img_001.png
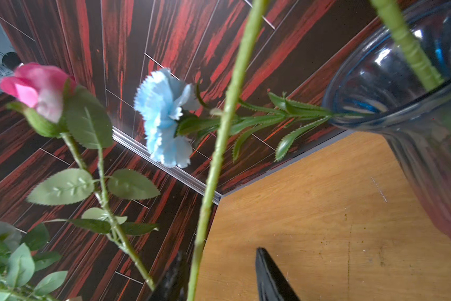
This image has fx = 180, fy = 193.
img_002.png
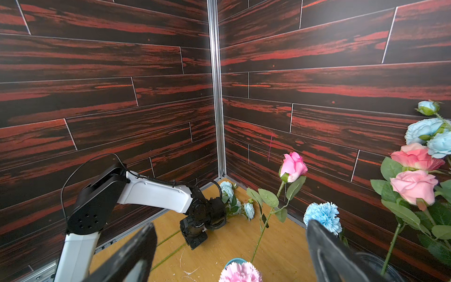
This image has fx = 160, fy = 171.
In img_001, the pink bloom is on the left.
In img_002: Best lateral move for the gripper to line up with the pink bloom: right.
